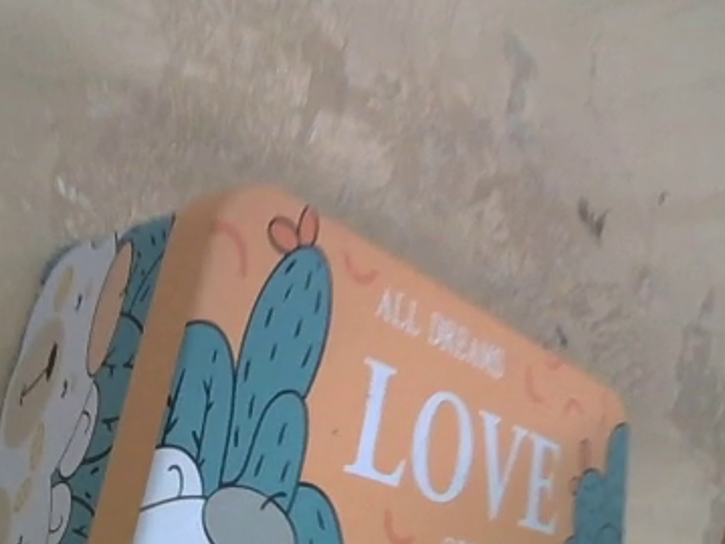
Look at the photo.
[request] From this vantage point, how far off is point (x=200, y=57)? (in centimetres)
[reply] around 23.8 cm
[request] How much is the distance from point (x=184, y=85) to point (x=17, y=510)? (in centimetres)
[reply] around 13.0 cm
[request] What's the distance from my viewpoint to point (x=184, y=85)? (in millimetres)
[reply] around 232 mm
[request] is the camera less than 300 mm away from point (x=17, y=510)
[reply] yes
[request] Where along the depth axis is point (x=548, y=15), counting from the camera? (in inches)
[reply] around 16.3 in
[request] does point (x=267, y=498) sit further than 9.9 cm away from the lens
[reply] yes
